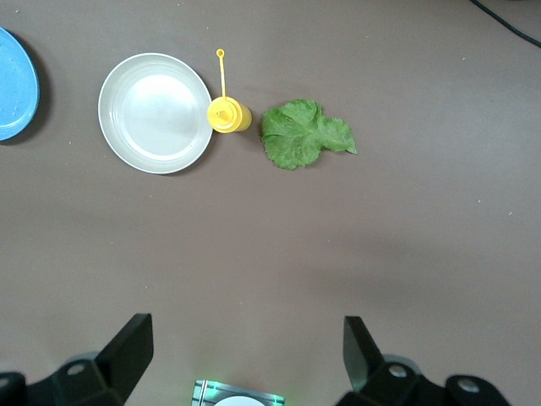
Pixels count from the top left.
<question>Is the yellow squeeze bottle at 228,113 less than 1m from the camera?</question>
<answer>Yes.</answer>
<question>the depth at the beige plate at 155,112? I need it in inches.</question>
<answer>About 22.5in.</answer>
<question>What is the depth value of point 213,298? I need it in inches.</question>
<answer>About 25.6in.</answer>
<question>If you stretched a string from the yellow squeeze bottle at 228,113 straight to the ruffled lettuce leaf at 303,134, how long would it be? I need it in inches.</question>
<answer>About 7.0in.</answer>
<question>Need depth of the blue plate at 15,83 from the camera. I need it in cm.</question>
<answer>About 56.1cm.</answer>
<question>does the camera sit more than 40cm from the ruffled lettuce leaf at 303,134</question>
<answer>Yes.</answer>
